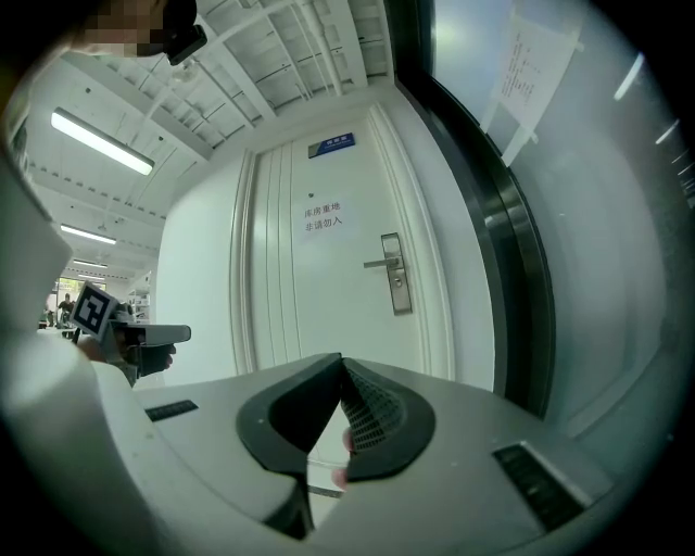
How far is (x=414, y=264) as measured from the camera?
615 millimetres

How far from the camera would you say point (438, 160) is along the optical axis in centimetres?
65.5

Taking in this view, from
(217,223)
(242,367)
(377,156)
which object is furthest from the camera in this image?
(217,223)

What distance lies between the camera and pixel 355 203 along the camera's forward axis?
74.6 centimetres

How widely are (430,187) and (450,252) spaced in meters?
0.315

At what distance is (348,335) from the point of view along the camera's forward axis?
65.3cm

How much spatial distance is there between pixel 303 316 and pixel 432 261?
587 mm

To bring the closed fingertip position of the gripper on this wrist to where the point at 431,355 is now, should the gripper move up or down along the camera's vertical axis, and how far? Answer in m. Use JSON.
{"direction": "down", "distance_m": 0.245}

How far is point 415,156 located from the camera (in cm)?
68.0

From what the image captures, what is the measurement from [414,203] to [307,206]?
520mm

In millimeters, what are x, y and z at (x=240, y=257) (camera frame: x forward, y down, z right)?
(809, -101, -588)

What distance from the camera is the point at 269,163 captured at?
37.23 inches

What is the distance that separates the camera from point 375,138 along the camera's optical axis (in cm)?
77.3

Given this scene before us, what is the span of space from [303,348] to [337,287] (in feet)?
1.028

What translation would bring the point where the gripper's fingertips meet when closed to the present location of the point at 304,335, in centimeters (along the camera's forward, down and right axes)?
(58.6, 20.9, -18.2)

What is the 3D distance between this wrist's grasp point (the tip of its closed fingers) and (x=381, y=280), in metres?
0.576

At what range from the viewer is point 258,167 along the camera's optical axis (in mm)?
965

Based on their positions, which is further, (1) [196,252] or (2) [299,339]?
(1) [196,252]

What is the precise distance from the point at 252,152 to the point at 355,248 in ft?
3.774

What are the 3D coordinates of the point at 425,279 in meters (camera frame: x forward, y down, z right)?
(0.584, 0.013, 0.295)

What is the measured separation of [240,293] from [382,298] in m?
0.717

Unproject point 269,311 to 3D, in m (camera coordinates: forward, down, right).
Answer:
(0.749, 0.172, -0.378)

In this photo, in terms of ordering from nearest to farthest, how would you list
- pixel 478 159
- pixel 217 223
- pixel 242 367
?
pixel 478 159 < pixel 242 367 < pixel 217 223

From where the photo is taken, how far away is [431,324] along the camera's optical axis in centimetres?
55.2

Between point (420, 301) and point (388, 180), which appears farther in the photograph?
point (388, 180)

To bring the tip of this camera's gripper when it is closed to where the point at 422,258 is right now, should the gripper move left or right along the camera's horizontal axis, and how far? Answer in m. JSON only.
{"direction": "right", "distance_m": 0.299}

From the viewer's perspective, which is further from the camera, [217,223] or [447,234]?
[217,223]
